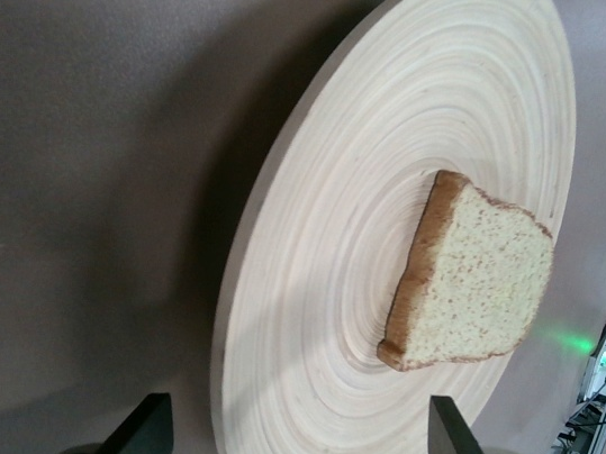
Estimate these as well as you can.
the bread seen at (472, 285) from gripper fingertips (mm) ... 161
end effector lateral offset to the light wooden plate seen at (452, 78) (mm) ... right 72
Cam view up-or-down from the gripper axis for the light wooden plate seen at (452, 78) ... up
